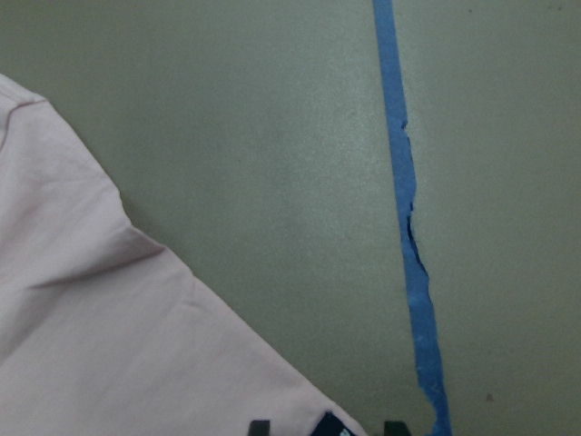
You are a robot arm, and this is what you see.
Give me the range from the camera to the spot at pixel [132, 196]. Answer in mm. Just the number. 191
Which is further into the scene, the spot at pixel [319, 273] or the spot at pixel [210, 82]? spot at pixel [210, 82]
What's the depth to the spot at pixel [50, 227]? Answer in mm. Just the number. 187
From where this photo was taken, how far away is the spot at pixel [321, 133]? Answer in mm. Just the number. 200
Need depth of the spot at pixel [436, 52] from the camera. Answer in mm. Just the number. 213
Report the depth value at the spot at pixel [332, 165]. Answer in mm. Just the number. 194
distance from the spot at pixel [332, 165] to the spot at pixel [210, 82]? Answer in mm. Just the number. 76
